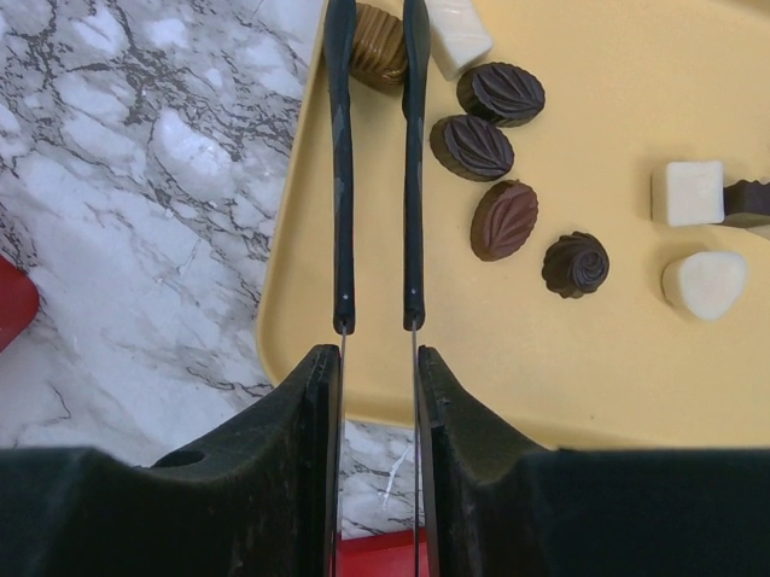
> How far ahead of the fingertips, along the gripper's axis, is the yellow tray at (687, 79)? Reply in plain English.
Something like 14.2cm.
